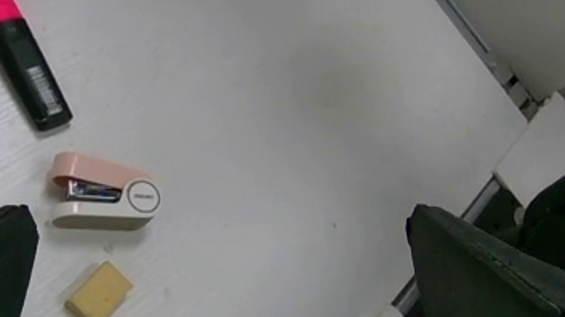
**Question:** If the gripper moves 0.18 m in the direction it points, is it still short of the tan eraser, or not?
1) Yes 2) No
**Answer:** 2)

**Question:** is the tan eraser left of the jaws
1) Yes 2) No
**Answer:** 1)

